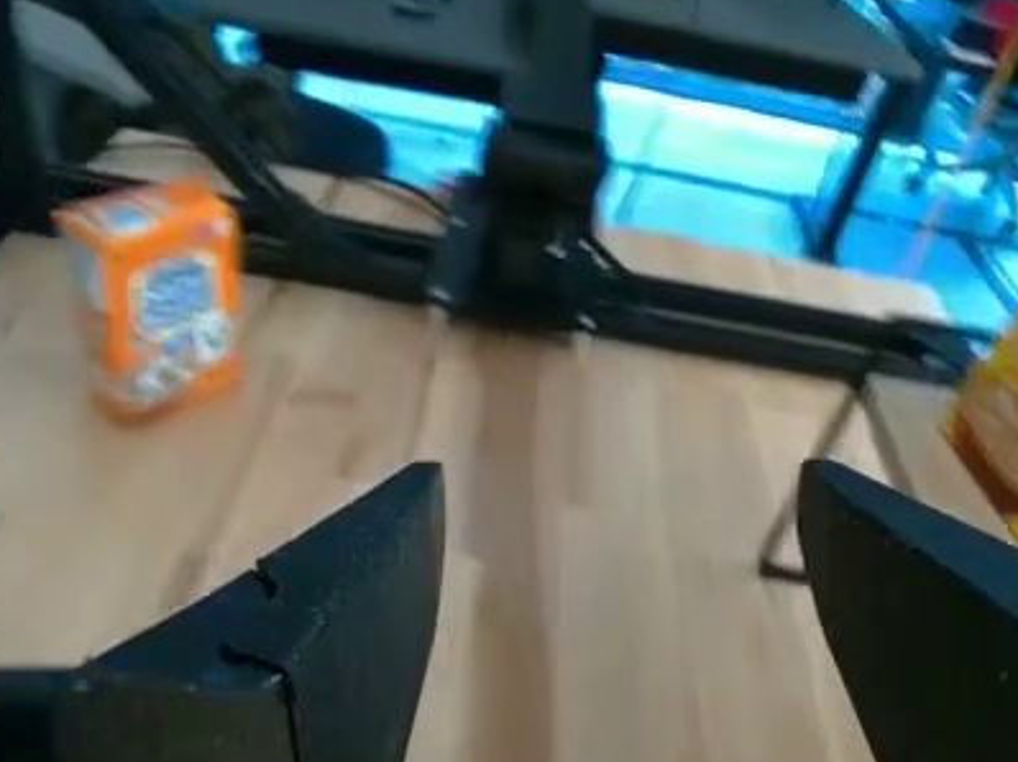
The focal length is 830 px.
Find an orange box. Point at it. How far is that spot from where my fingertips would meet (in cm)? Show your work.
Where the fingertips would meet: pixel (634, 491), depth ≈ 10.9 cm
Orange box: pixel (154, 236), depth ≈ 41.6 cm
Ahead = object depth - fingertip depth = 41.6 - 10.9 = 30.7 cm
Right of the fingertips ≈ -21.2 cm
Down from the fingertips ≈ -7.6 cm
Total distance = √(ahead² + right² + down²) = √(30.7² + (-21.2)² + (-7.6)²) = 38.1 cm
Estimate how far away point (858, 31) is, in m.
1.02
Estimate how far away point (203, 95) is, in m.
0.54
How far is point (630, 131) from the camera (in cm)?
314.6
